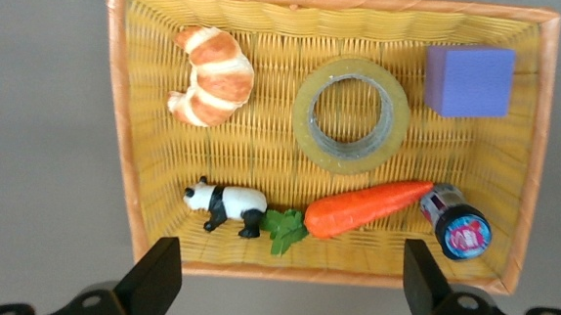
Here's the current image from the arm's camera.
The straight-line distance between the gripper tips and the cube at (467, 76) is 24.4 cm.
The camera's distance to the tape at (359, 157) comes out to 37.1 cm.
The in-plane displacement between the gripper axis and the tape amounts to 5.2 cm right and 0.6 cm up.
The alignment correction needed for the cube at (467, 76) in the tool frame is 14.5 cm right and 8.3 cm up.
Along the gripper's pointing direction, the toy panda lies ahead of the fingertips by 23.2 cm.
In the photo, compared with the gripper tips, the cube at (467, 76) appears higher.
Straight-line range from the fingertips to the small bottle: 23.7 cm.
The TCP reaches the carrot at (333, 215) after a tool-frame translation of 2.9 cm right, 6.2 cm down and 23.3 cm forward.
